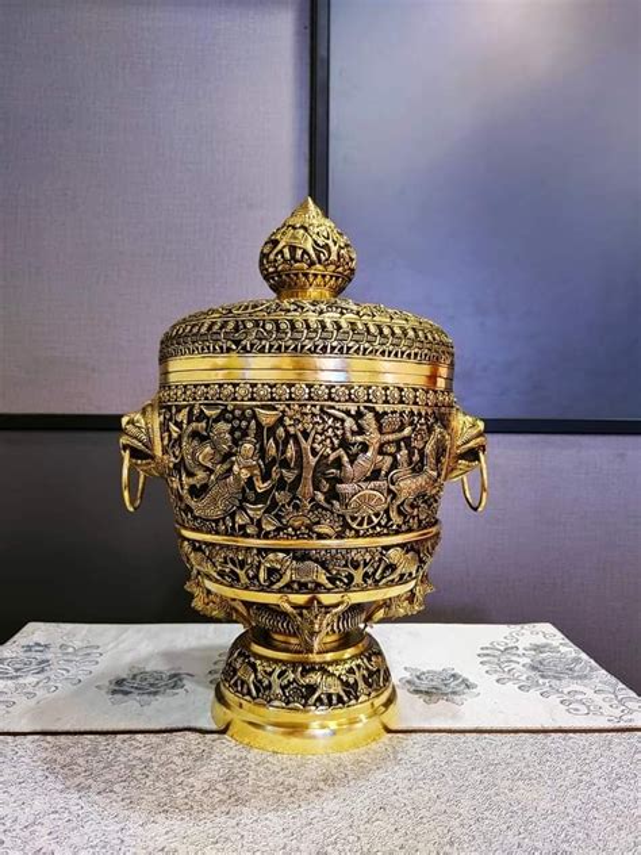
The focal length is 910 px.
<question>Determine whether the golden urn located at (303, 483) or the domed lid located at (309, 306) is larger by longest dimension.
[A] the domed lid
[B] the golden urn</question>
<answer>[B] the golden urn</answer>
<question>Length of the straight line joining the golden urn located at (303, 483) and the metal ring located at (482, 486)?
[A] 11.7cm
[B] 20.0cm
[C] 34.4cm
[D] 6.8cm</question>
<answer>[B] 20.0cm</answer>
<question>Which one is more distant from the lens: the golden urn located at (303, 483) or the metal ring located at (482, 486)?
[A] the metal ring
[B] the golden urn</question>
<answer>[A] the metal ring</answer>
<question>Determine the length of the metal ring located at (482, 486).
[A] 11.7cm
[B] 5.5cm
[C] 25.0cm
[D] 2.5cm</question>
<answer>[B] 5.5cm</answer>
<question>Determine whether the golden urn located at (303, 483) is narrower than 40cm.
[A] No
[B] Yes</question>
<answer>[B] Yes</answer>
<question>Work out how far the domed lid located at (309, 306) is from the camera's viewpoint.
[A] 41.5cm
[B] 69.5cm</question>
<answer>[B] 69.5cm</answer>
